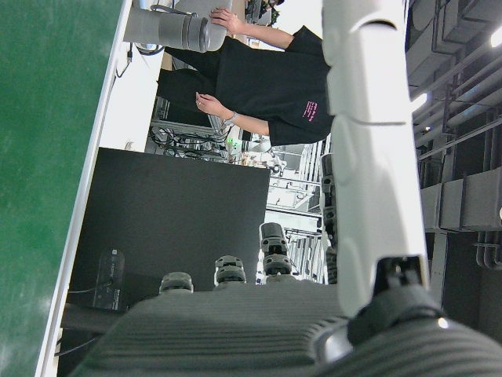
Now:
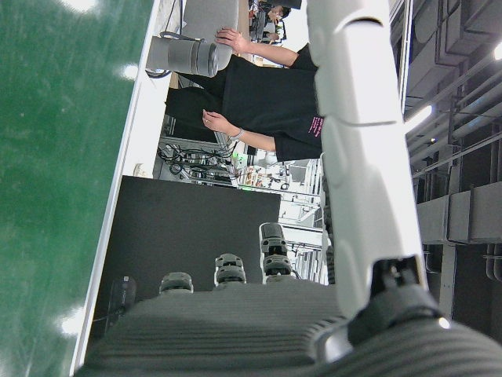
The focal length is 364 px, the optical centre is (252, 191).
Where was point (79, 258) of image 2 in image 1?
[55, 206]
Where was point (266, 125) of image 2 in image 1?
[260, 108]
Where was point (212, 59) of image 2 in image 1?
[204, 34]
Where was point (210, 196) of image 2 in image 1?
[202, 174]
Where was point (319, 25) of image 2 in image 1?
moved
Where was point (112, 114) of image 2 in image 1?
[90, 61]
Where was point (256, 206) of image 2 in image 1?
[246, 181]
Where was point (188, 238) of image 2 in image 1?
[177, 212]
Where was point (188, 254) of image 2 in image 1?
[177, 228]
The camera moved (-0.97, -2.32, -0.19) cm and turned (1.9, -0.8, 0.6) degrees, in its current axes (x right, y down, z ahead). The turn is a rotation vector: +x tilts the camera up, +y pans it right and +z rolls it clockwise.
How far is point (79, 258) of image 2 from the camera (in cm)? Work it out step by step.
Match in image 1: (55, 206)
Lens distortion: small
Without the rotation = (55, 206) rotated by (-1.9, 0.8, -0.6) degrees = (61, 220)
Shift in y = 220 - 258 = -38 px
Pixels from centre = 220 - 191 = 29 px
Depth = (focal length · move down - pixels from centre · move ahead) / shift = (364 · (-2.32) - 29 · (-0.19)) / (-38) = (-844.48 - (-5.51)) / (-38) = -838.97 / (-38) = 22.1 cm
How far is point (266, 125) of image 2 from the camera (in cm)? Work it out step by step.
Match in image 1: (260, 108)
Lens distortion: small
Without the rotation = (260, 108) rotated by (-1.9, 0.8, -0.6) degrees = (264, 120)
Shift in y = 120 - 125 = -5 px, too small to triangulate
Estimated depth ≈ 187.9 cm
